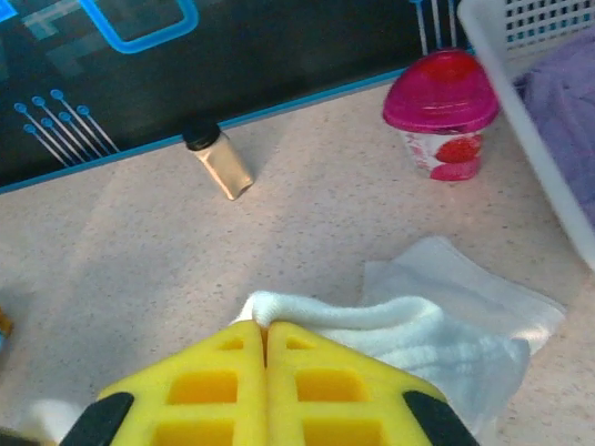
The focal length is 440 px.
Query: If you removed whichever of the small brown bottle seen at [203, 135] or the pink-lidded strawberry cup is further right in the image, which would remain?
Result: the small brown bottle
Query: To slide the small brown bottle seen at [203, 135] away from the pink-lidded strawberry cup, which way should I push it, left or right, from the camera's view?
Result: left
